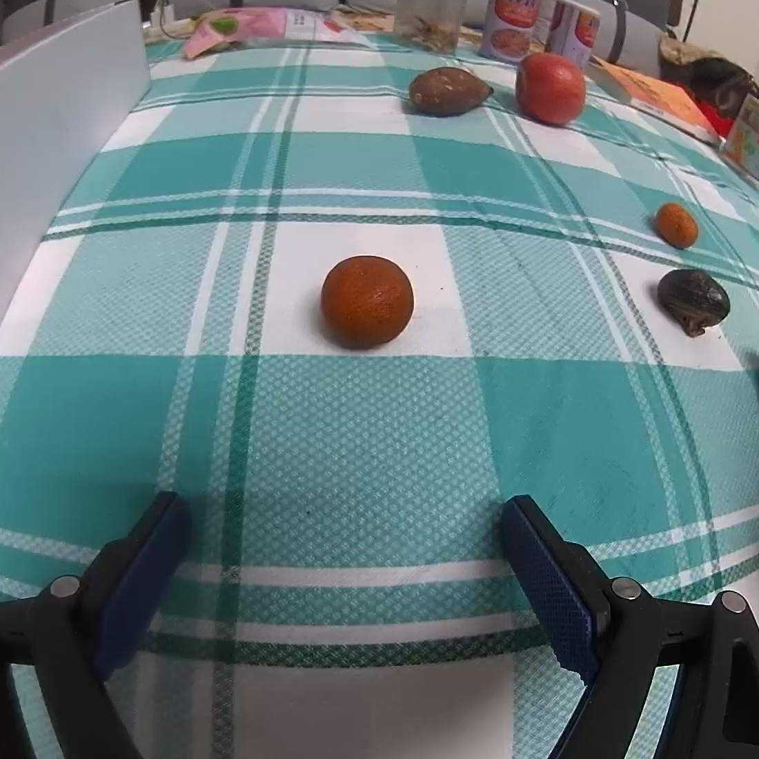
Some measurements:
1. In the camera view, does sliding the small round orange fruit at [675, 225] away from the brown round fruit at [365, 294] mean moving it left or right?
Right
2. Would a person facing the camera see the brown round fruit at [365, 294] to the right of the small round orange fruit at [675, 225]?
Yes
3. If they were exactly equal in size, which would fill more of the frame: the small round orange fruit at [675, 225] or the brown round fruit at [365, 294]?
The brown round fruit
